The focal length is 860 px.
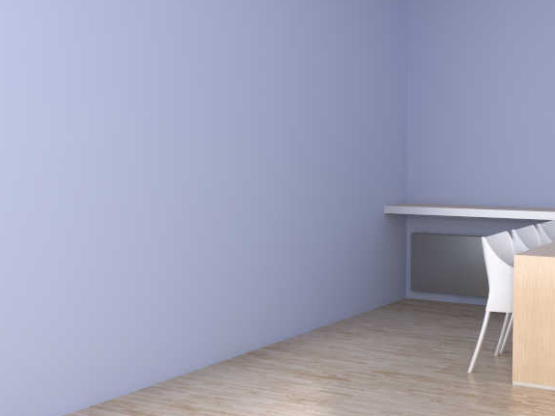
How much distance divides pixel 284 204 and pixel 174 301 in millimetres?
1240

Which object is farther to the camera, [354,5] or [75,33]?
[354,5]

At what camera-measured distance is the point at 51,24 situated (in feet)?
13.3

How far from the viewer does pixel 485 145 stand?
278 inches

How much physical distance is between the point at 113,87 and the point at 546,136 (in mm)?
3813

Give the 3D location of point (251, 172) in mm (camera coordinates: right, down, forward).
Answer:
(-162, -227, 5454)

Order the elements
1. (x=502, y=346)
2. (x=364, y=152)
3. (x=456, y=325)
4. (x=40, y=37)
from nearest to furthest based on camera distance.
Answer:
(x=40, y=37) < (x=502, y=346) < (x=456, y=325) < (x=364, y=152)

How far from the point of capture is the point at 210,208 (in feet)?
16.8

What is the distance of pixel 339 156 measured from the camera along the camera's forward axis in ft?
21.0

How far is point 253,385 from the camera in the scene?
4.70 meters

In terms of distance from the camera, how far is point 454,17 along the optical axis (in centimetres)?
715

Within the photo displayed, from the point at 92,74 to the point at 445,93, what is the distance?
3770mm

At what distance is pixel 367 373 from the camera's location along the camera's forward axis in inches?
194

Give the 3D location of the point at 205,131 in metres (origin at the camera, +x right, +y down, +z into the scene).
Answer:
(-0.42, -0.45, 5.05)

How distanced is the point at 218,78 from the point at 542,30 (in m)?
3.03

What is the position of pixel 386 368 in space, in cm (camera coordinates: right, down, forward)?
(65, 95, 504)

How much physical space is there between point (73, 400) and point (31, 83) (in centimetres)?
153

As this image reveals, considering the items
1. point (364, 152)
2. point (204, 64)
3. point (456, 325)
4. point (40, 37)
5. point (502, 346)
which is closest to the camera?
point (40, 37)

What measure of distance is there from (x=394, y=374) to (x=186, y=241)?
1410 mm

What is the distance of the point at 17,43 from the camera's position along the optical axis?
391 centimetres

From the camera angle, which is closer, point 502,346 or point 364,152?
point 502,346

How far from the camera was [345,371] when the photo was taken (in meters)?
4.98

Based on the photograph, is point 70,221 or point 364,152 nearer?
point 70,221
